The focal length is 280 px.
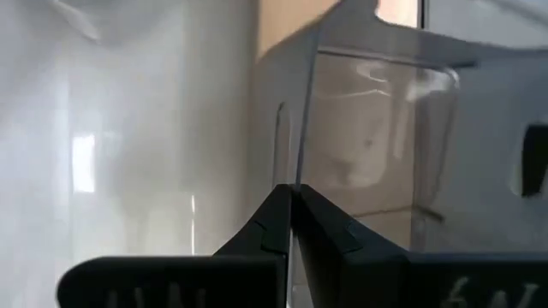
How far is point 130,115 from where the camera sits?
0.768 feet

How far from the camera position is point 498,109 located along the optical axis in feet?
1.01

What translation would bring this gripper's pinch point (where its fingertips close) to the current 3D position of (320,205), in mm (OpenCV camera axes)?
(4, -3, -24)

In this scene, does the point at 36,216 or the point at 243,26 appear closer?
the point at 36,216

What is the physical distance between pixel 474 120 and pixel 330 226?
33.2cm

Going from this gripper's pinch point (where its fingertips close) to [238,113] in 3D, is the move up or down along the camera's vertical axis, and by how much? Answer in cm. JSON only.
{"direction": "up", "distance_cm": 5.9}

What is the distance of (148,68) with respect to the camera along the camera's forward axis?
23.9 centimetres

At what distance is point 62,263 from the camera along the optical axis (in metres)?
0.22

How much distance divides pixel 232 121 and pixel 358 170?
5.60 inches

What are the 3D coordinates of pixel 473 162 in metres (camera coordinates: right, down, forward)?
(0.230, 0.008, 0.315)

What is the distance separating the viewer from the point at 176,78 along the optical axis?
0.815 ft

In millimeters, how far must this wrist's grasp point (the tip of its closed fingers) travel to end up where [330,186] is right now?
183

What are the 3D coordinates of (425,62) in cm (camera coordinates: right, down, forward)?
(17.1, -10.3, 30.8)

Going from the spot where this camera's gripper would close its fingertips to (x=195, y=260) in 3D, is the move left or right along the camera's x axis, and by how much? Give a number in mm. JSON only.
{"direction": "left", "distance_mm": 20}

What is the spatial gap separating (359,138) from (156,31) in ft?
0.72

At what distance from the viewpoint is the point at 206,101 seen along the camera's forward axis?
0.26 metres

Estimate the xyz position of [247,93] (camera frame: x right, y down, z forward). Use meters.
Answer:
(-0.026, -0.061, 0.276)

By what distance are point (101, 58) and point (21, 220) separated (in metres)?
0.14

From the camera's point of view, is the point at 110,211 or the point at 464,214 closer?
the point at 110,211

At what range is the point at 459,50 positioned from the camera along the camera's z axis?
1.010ft

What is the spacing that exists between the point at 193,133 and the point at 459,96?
0.30 metres

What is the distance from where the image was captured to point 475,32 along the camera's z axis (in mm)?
327

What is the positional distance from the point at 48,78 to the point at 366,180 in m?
0.30

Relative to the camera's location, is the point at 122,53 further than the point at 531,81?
No

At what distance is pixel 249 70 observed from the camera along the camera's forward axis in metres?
0.28

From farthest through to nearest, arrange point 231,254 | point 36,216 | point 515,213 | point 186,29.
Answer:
point 515,213 → point 186,29 → point 36,216 → point 231,254

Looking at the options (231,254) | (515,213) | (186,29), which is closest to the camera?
(231,254)
